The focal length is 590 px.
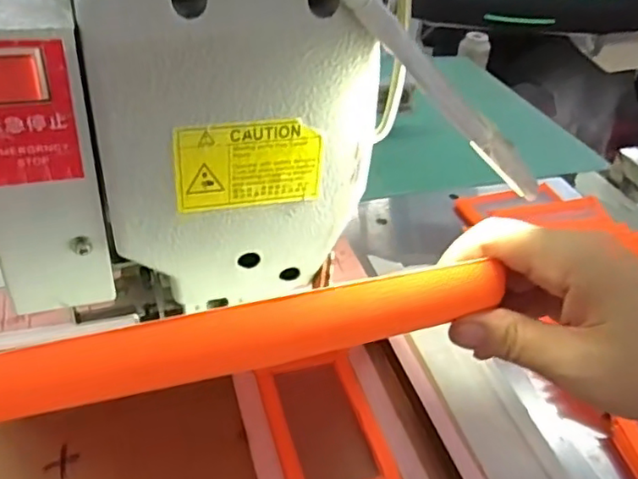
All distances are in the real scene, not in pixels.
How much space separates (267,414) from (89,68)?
23.3cm

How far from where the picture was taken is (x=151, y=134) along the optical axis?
8.57 inches

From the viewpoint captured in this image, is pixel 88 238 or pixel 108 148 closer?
pixel 108 148

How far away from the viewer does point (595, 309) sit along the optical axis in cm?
23.9

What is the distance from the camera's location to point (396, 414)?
36.9 cm

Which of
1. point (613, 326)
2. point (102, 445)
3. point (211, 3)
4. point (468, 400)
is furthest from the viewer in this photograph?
point (468, 400)

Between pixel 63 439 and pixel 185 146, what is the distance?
0.683 ft

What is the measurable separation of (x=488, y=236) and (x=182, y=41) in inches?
5.89

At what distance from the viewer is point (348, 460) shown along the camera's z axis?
34.2 centimetres

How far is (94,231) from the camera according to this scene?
24.5 centimetres

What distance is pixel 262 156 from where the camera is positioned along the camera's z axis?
23.7 cm

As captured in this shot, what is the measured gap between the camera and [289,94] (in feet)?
0.744

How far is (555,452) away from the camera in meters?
0.361

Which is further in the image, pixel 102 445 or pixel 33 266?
pixel 102 445

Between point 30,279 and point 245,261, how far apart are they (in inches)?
3.63

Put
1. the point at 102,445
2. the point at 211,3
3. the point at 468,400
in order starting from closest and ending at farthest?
1. the point at 211,3
2. the point at 102,445
3. the point at 468,400

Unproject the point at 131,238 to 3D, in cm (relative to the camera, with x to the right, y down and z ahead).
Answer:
(-7.7, -0.1, 24.2)

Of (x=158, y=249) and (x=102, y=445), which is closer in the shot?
(x=158, y=249)

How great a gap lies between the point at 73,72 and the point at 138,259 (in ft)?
0.269

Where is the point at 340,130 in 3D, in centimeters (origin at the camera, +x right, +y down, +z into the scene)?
(0.8, -4.5, 24.2)

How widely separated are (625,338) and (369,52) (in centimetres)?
15.0

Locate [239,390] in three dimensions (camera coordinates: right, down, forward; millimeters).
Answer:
(-51, 94, 370)

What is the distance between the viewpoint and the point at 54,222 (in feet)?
0.776
